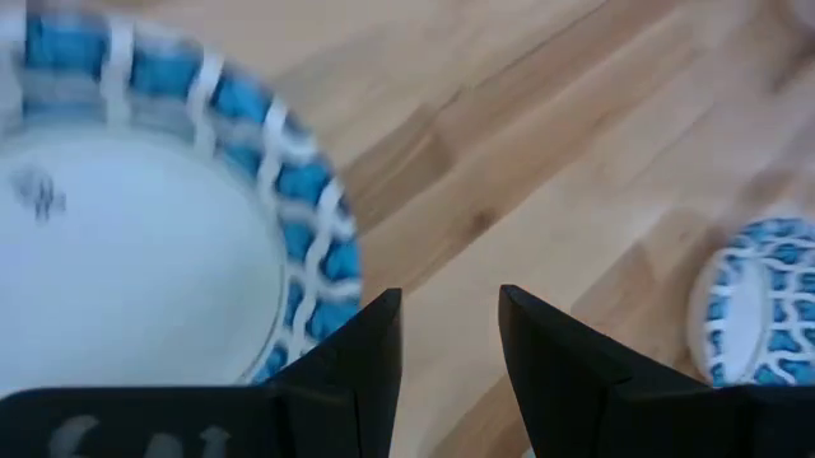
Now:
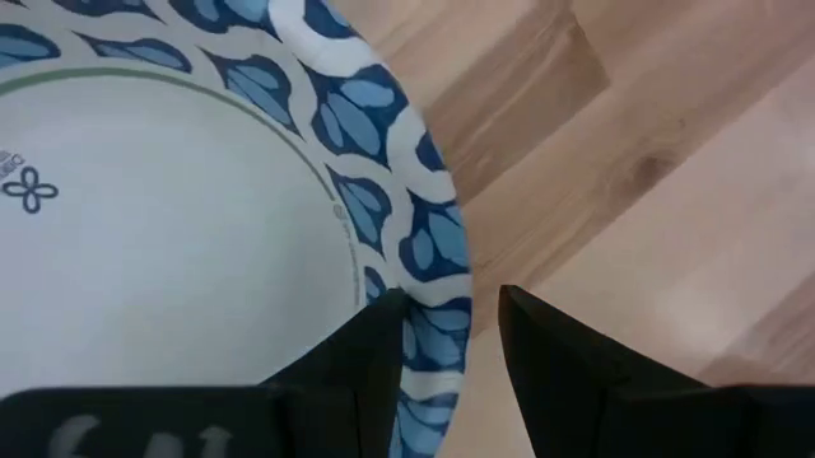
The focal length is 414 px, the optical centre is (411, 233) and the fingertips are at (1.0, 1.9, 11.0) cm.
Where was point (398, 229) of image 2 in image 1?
[319, 250]
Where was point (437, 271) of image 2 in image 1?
[341, 280]
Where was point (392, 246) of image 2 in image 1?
[313, 263]
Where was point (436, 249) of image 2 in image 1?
[342, 265]
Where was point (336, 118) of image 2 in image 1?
[289, 181]
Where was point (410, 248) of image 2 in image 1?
[325, 265]
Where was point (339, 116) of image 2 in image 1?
[290, 176]
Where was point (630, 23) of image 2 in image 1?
[470, 130]
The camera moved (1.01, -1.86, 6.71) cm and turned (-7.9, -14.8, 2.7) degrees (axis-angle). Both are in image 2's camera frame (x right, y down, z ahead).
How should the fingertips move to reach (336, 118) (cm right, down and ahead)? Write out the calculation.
Match in image 1: (289, 181)
Lens distortion: small
Corrected for the turn = (289, 181) rotated by (7.9, 14.8, -2.7) degrees = (394, 128)
Shift in x = 394 - 336 = 58 px
Pixels from centre = 394 - 411 = -17 px
Depth = (focal length × move right - pixels from centre × move ahead) / shift = (414 × 1.01 - (-17) × 6.71) / 58 = (418.14 - (-114.07)) / 58 = 532.21 / 58 = 9.2 cm
Right of the camera = (x - centre x) × depth / focal length = (336 - 411) × 9.2 / 414 = -1.7 cm
Down from the camera = (y - centre y) × depth / focal length = (118 - 233) × 9.2 / 414 = -2.6 cm
From the fingertips = (right, down, depth) - fingertips = (-1.7, -2.6, 9.2) - (1.0, 1.9, 11.0) = (-2.7, -4.5, -1.8) cm
Would the fingertips close on that exact spot? no
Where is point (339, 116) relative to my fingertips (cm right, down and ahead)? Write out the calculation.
Match in image 1: (290, 176)
Lens distortion: small
Corrected for the turn = (290, 176) rotated by (7.9, 14.8, -2.7) degrees = (395, 123)
Shift in x = 395 - 339 = 56 px
Pixels from centre = 395 - 411 = -16 px
Depth = (focal length × move right - pixels from centre × move ahead) / shift = (414 × 1.01 - (-16) × 6.71) / 56 = (418.14 - (-107.36)) / 56 = 525.5 / 56 = 9.4 cm
Right of the camera = (x - centre x) × depth / focal length = (339 - 411) × 9.4 / 414 = -1.6 cm
Down from the camera = (y - centre y) × depth / focal length = (116 - 233) × 9.4 / 414 = -2.7 cm
From the fingertips = (right, down, depth) - fingertips = (-1.6, -2.7, 9.4) - (1.0, 1.9, 11.0) = (-2.6, -4.6, -1.6) cm
Would the fingertips close on that exact spot? no
